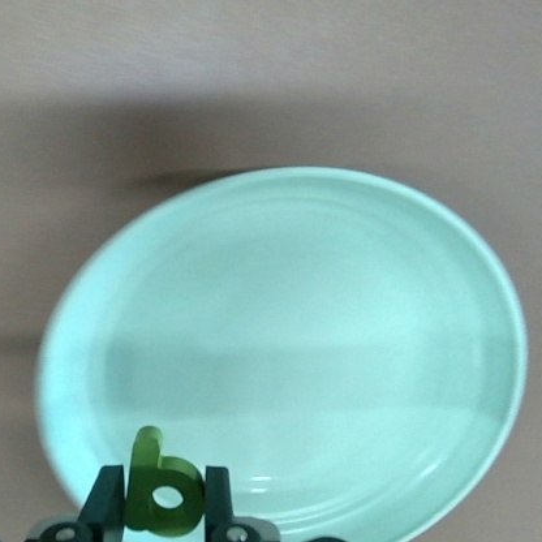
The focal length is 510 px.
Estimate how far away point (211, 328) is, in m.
0.215
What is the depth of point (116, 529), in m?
0.146
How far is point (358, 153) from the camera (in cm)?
19.1
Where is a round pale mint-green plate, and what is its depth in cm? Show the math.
Location: (314, 328)
Opposite edges: (59, 303), (519, 402)
Span in the image = sqrt((519 - 59)^2 + (402 - 303)^2) = 471 px
Actual span: about 19.0 cm
Distance = focal length * actual span / span in the image = 510 * 19.0 / 471 = 20.6 cm
